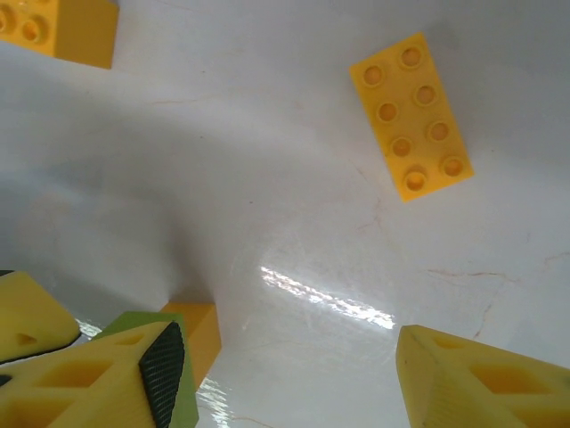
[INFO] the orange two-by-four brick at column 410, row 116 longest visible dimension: 2.5 inches
